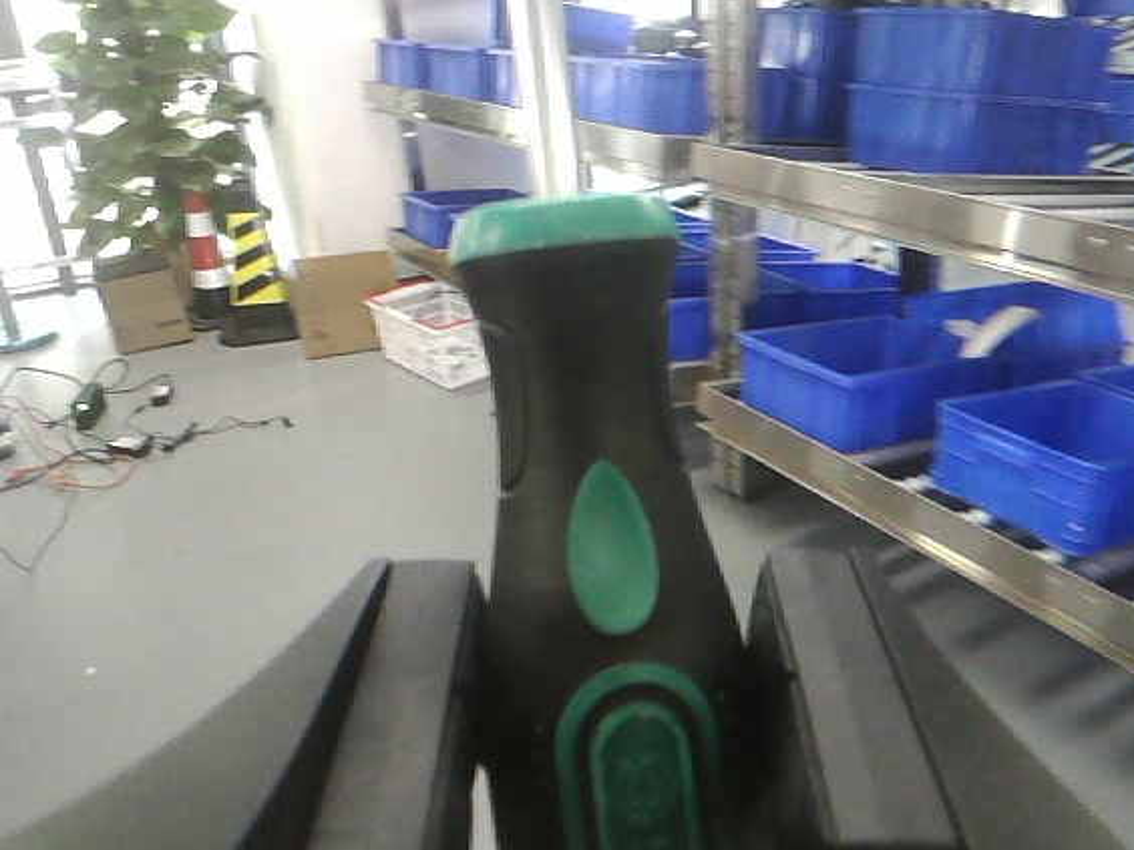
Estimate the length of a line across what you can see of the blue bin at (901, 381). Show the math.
Actual size ~ 51.5 cm
Edges: (742, 393), (997, 375)
Size in the image = sqrt((997 - 742)**2 + (393 - 375)**2) = 256 px
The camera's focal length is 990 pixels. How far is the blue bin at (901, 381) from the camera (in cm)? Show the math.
Distance = focal length * actual size / size in the image = 990 * 51.5 / 256 = 199.2 cm
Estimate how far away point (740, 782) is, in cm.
10.3
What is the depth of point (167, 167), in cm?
371.3
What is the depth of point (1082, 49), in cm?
201.0
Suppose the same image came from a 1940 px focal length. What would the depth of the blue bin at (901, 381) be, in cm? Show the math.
Distance = focal length * actual size / size in the image = 1940 * 51.5 / 256 = 390.3 cm
